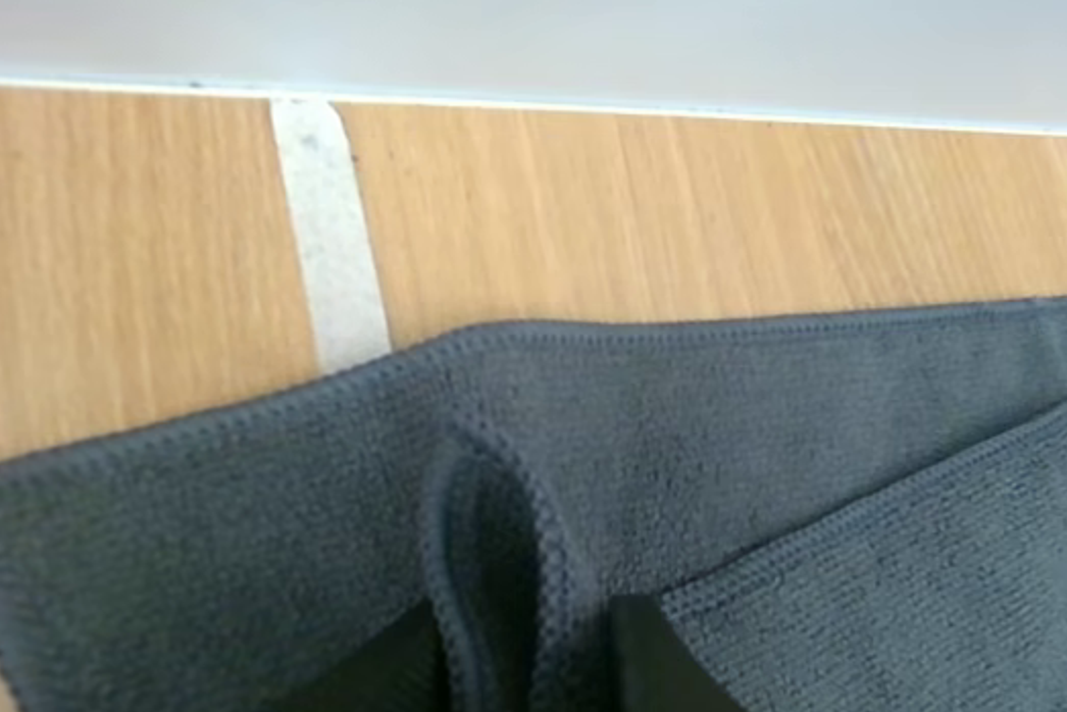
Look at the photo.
### Versus the white tape strip, is the towel at pixel (953, 539) further right or further left in the image?
right

### Determine whether the towel at pixel (953, 539) is down or up from the white tape strip in the image.
down

### Is the 2.5cm opening of the gripper wide enough for the white tape strip?
yes

